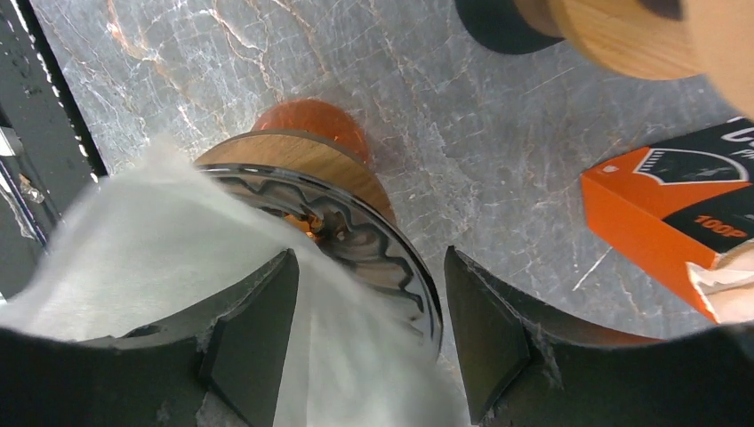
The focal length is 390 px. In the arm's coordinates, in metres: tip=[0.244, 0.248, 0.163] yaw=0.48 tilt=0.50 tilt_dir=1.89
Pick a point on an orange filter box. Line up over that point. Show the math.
Orange filter box: at (669, 195)
Spot straight below the gripper: (355, 157)
Error right in the image ~ 0.198 m
Error up in the image ~ -0.009 m
Image right, in the arm's axes = (cos(yaw), sin(yaw)) = (cos(0.48), sin(0.48)) = (0.887, 0.462)
Image up, in the arm's axes = (-sin(yaw), cos(yaw)) = (-0.462, 0.887)
Move = error right * image right + error up * image up = 0.198 * (0.887, 0.462) + (-0.009) * (-0.462, 0.887) = (0.180, 0.083) m
New position = tip + move = (0.244, 0.248) + (0.180, 0.083) = (0.424, 0.331) m
Distance to move = sqrt(0.180**2 + 0.083**2) = 0.198 m
Lined up to begin with (within 0.02 m)? 0.198 >= 0.02, so no
